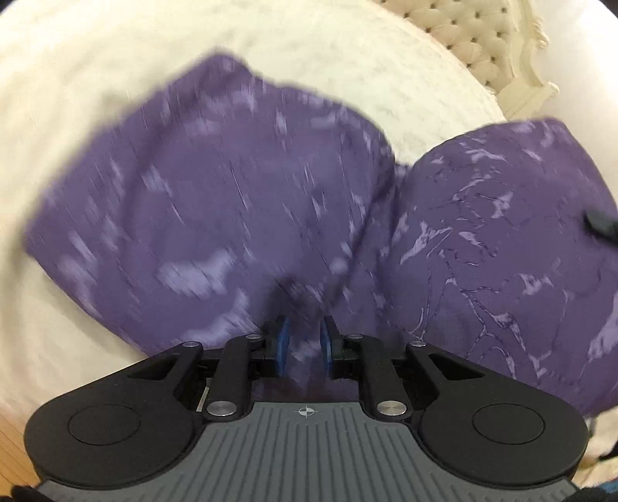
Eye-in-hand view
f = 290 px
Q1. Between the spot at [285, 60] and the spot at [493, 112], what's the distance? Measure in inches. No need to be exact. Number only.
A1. 47

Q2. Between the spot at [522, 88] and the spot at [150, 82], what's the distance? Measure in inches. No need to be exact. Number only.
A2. 78

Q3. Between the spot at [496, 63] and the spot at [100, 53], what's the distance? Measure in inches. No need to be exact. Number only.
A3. 75

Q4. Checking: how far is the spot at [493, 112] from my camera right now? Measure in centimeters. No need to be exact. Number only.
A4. 100

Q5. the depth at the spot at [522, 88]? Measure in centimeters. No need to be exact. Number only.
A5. 116

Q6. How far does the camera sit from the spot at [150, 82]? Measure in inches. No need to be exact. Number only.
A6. 9

